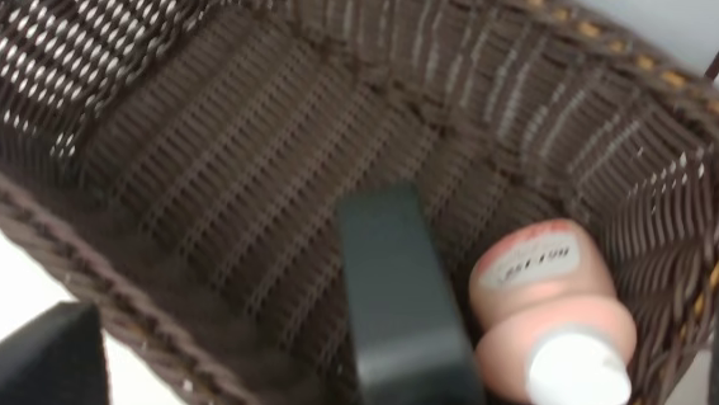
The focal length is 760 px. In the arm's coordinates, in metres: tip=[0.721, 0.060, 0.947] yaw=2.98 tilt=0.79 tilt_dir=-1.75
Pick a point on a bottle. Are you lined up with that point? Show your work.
Bottle: pixel (559, 340)
Spot straight below the gripper: (399, 395)
Gap right in the picture ≈ 0.043 m
Gap up in the picture ≈ 0.013 m
Picture right, in the arm's axes = (cos(yaw), sin(yaw)) = (cos(2.98), sin(2.98)) = (-0.987, 0.161)
Picture up, in the arm's axes = (-sin(yaw), cos(yaw)) = (-0.161, -0.987)
Move = gap right × picture right + gap up × picture up = 0.043 × (-0.987, 0.161) + 0.013 × (-0.161, -0.987) = (-0.045, -0.006) m
Goal = tip + move = (0.721, 0.060) + (-0.045, -0.006) = (0.676, 0.054) m
Distance to move = √((-0.045)² + (-0.006)²) = 0.045 m
Lined up (within 0.02 m)? 0.045 ≥ 0.02, so no
